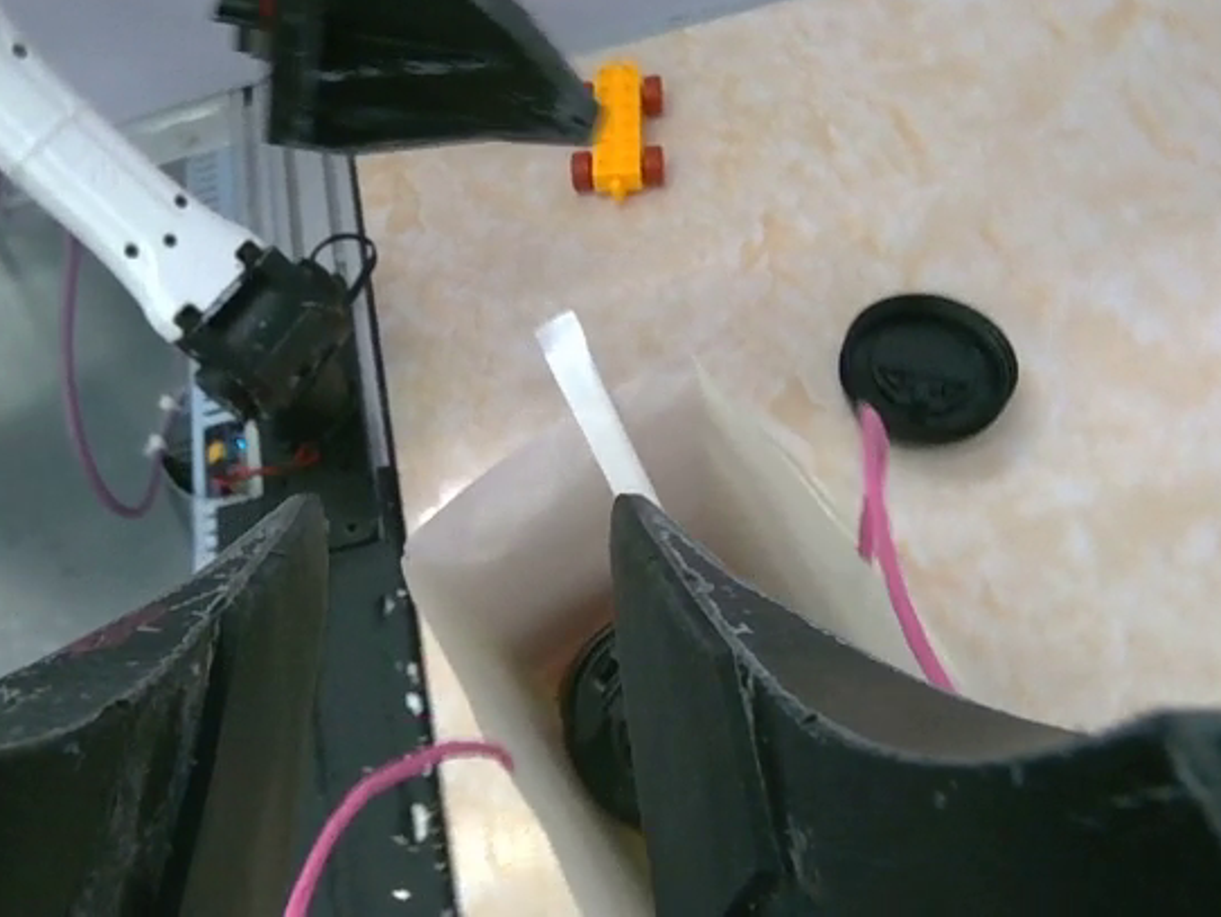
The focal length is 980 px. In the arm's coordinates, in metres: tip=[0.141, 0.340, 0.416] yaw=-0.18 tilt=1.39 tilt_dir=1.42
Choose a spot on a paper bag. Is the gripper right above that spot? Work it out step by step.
Paper bag: at (510, 568)
Spot straight below the gripper: (592, 775)
Gap right in the picture ≈ -0.020 m
Gap up in the picture ≈ 0.055 m
Picture right, in the arm's axes = (cos(yaw), sin(yaw)) = (cos(-0.18), sin(-0.18)) = (0.984, -0.179)
Picture up, in the arm's axes = (-sin(yaw), cos(yaw)) = (0.179, 0.984)
Move = gap right × picture right + gap up × picture up = -0.020 × (0.984, -0.179) + 0.055 × (0.179, 0.984) = (-0.010, 0.058) m
New position = tip + move = (0.141, 0.340) + (-0.010, 0.058) = (0.131, 0.398) m
Distance to move = √((-0.010)² + 0.058²) = 0.059 m
Lined up (within 0.02 m)? 0.059 ≥ 0.02, so no
